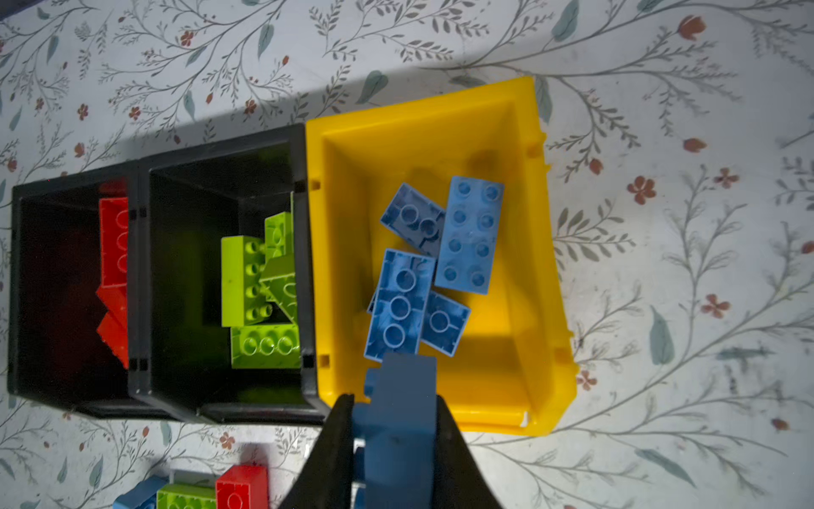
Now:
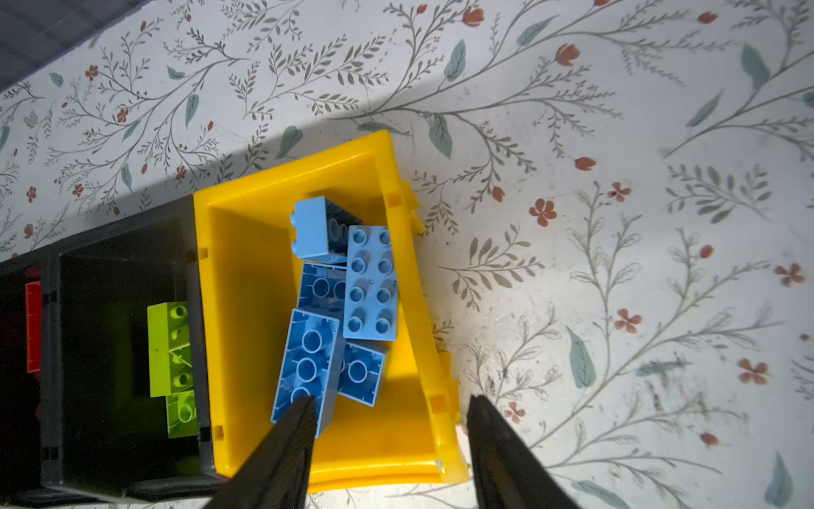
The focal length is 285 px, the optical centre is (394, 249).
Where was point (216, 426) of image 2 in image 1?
[322, 355]
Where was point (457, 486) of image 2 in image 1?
[523, 441]
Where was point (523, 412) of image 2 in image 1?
[594, 381]
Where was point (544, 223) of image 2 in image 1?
[642, 201]
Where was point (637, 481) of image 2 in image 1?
[701, 455]
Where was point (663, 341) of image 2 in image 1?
[748, 329]
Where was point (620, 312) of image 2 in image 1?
[708, 297]
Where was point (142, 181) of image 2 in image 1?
[207, 111]
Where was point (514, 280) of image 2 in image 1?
[602, 254]
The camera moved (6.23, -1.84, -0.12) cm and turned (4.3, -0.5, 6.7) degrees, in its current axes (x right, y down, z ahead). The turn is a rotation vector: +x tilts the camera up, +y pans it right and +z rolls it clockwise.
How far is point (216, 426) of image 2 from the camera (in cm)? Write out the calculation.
In image 1: (322, 355)
Lens distortion: small, but non-square pixels can throw off triangulation
Depth by eye ≈ 14.6 cm
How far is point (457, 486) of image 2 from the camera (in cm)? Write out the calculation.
In image 1: (523, 441)
Lens distortion: small, but non-square pixels can throw off triangulation
Depth by eye ≈ 18.9 cm
